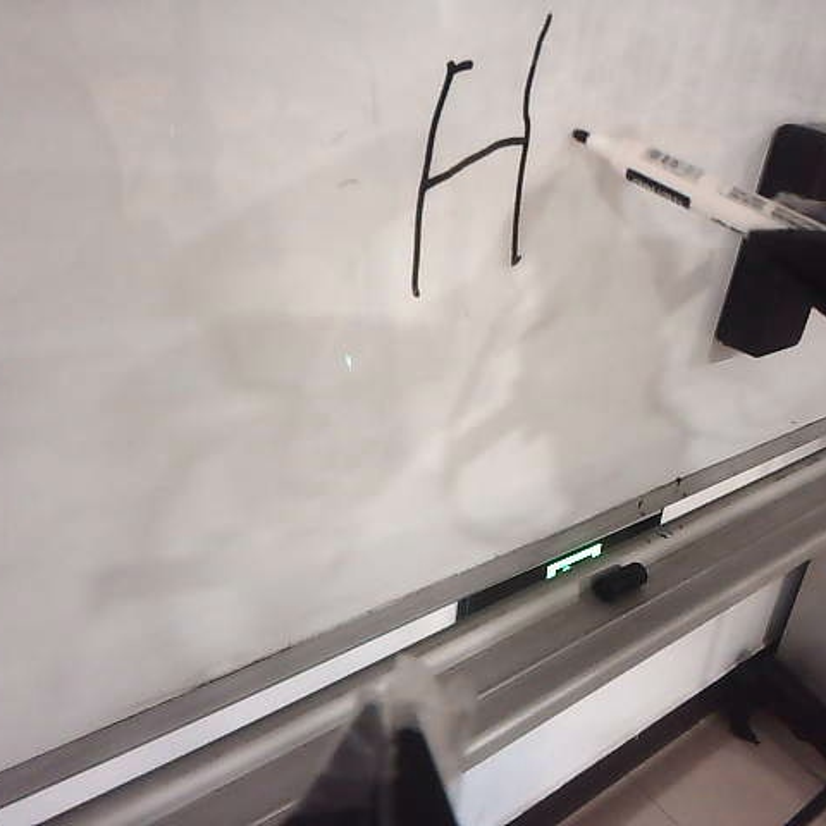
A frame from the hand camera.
Question: How far must the arm move sideways so the gripper is aligned with the marker at (x=737, y=207)?
Answer: Right by 108 millimeters.

Question: how far forward must the claw go to be level with the black eraser at (x=618, y=580)
Answer: 297 millimeters.

Question: For alignment with the marker at (x=737, y=207), how much vertical motion in the tool frame does the gripper need?
Answer: Up by 8 millimeters.

Question: Am I to the right of the black eraser at (x=618, y=580), meaning I should slide left? Return a boolean.
Answer: False

Question: Would a 100 millimeters advance of the TCP along its approach vector fall short of the marker at (x=737, y=207)? Return a boolean.
Answer: True

